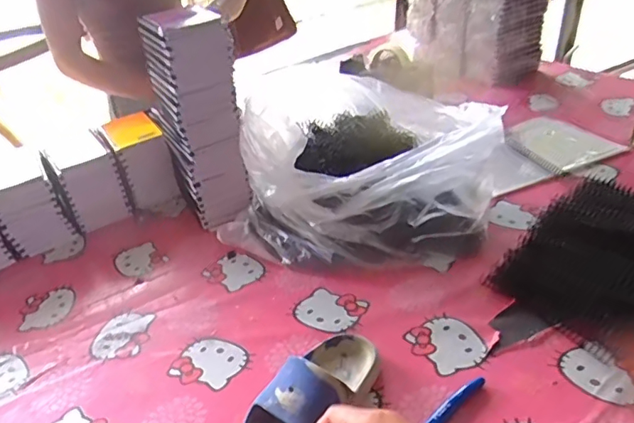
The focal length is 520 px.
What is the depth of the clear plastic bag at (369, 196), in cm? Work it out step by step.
Edges: (240, 142), (503, 142)
Physical size ≈ 38.8 cm
Size in pixels = 503 − 240 = 263 px
Distance from the camera = focal length × physical size / size in pixels = 520 × 38.8 / 263 = 76.7 cm
